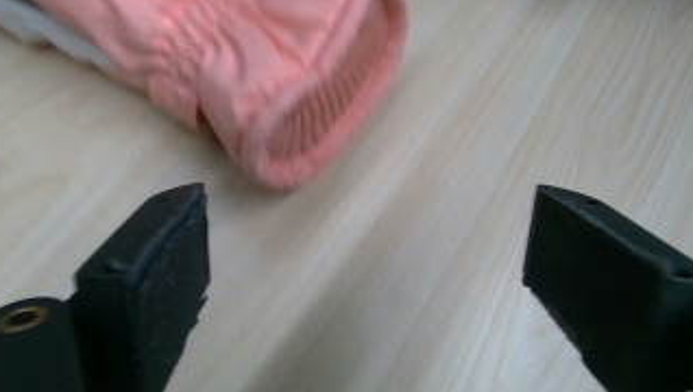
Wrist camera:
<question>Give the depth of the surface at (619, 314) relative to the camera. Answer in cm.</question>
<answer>About 7.7cm.</answer>
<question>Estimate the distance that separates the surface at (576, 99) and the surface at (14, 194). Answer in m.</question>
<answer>About 0.235m.</answer>
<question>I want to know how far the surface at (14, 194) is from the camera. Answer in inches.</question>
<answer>About 6.3in.</answer>
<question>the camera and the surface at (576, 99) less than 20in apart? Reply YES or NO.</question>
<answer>YES.</answer>
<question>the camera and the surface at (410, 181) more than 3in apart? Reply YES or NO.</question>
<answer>YES.</answer>
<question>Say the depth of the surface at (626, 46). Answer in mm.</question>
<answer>About 244mm.</answer>
